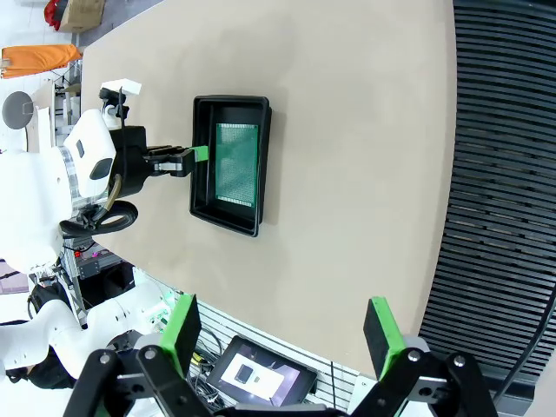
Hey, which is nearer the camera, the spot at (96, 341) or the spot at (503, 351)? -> Looking at the spot at (96, 341) and the spot at (503, 351), the camera sits closer to the spot at (503, 351).
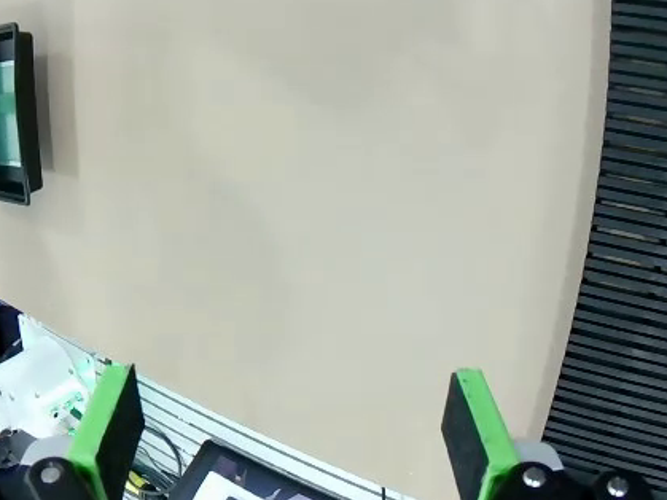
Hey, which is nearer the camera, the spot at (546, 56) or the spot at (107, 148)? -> Looking at the spot at (546, 56) and the spot at (107, 148), the camera sits closer to the spot at (546, 56).
